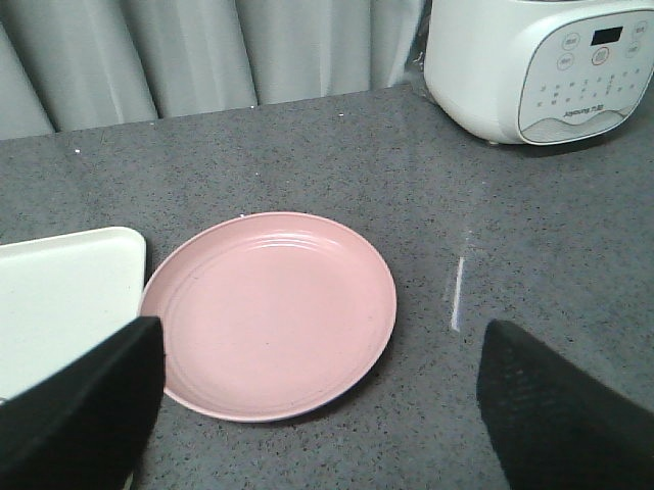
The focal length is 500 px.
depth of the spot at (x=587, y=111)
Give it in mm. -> 525 millimeters
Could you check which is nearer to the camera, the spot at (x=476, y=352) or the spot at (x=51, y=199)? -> the spot at (x=476, y=352)
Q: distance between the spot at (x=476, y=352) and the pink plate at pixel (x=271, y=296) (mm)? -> 168 millimeters
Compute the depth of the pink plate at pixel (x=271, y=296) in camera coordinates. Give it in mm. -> 423 millimeters
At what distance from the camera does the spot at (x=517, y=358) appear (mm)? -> 102 millimeters
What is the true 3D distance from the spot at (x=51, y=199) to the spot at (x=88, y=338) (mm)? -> 215 millimeters
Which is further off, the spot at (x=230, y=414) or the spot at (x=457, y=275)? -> the spot at (x=457, y=275)
